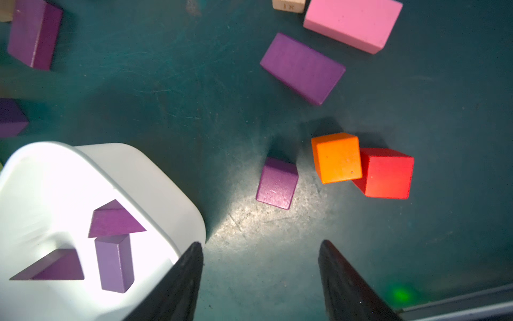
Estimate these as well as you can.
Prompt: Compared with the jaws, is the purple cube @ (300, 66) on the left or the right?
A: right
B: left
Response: A: right

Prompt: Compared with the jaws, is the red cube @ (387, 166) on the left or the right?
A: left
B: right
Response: B: right

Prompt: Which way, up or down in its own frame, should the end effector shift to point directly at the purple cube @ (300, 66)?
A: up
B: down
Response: A: up

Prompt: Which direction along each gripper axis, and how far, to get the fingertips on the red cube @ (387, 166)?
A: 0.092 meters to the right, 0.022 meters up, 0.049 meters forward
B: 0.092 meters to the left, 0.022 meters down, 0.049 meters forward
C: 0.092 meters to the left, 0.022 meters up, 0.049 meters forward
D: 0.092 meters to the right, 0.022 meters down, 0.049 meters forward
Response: A: 0.092 meters to the right, 0.022 meters up, 0.049 meters forward

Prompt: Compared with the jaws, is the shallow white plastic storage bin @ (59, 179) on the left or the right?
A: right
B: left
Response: B: left

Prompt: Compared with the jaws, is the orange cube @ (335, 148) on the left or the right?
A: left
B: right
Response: B: right

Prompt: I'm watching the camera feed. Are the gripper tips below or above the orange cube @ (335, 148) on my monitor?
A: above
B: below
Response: B: below

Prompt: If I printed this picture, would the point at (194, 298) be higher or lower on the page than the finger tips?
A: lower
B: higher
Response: A: lower

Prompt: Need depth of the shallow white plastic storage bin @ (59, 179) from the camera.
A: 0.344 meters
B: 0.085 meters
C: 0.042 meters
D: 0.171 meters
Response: D: 0.171 meters

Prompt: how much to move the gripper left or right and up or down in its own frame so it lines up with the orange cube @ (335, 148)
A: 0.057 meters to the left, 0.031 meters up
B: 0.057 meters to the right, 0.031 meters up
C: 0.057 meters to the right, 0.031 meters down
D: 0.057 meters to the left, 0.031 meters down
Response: B: 0.057 meters to the right, 0.031 meters up

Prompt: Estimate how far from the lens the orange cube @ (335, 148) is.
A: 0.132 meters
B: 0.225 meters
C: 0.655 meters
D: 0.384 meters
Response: A: 0.132 meters

